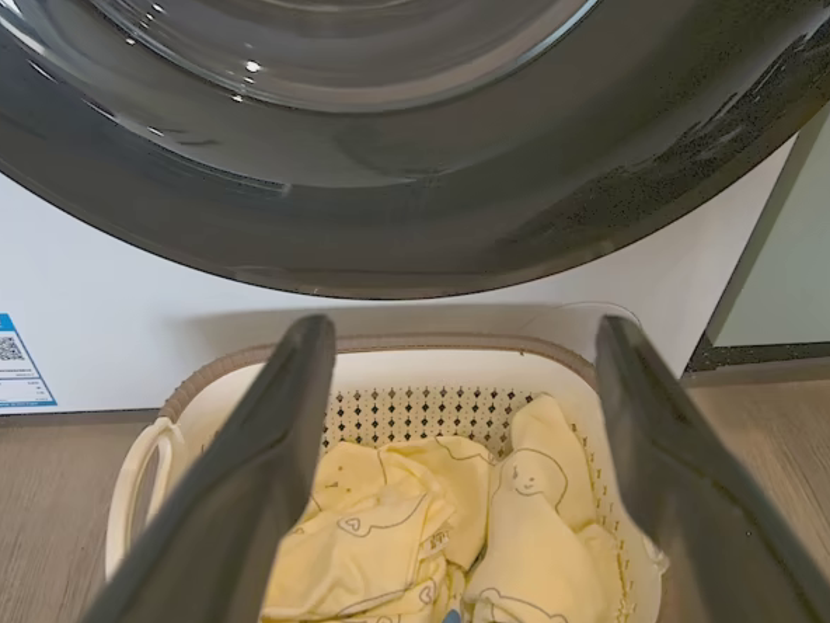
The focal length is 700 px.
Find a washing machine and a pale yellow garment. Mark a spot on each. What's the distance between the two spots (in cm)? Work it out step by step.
Washing machine: at (244, 39), depth ≈ 36.9 cm
Pale yellow garment: at (544, 583), depth ≈ 38.8 cm
Offset across the image ≈ 34.1 cm
Depth offset = 38.8 - 36.9 = 1.9 cm
Distance = √(offset across the image² + depth offset²) = √(34.1² + 1.9²) = 34.2 cm
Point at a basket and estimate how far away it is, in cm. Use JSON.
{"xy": [425, 386], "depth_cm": 50.5}
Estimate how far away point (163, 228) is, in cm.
39.0
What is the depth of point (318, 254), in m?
0.411
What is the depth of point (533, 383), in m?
0.497
